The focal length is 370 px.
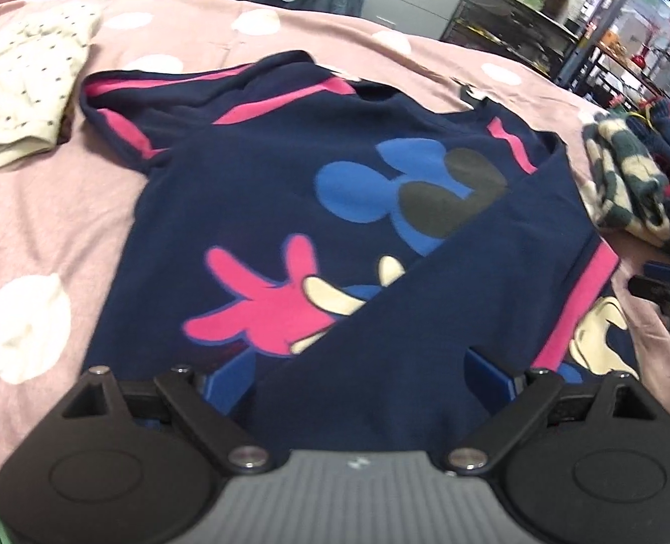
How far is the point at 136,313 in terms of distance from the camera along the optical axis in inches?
7.06

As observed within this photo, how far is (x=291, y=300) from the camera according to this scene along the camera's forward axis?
0.21 meters

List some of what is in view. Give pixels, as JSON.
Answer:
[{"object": "pink spotted blanket", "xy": [28, 218]}, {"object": "cream dotted garment", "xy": [13, 87]}]

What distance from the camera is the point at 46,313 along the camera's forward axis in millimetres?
169

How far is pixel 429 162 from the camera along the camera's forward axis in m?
0.30

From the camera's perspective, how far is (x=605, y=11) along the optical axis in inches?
85.08

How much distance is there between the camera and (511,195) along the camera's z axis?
28.6 centimetres

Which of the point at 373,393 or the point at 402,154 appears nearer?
the point at 373,393

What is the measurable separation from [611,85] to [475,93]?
11.642 feet

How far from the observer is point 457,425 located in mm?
175

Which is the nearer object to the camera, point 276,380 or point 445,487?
point 445,487

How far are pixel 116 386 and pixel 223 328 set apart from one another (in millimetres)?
107

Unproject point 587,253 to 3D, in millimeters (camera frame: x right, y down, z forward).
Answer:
(207, -13, 254)

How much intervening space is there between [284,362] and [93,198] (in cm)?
18.3

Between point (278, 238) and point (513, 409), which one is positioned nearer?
point (513, 409)

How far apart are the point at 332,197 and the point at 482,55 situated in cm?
53.0

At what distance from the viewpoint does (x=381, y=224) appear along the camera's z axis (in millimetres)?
255

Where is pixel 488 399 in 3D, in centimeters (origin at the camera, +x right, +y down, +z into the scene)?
(5.0, 4.2, 11.0)
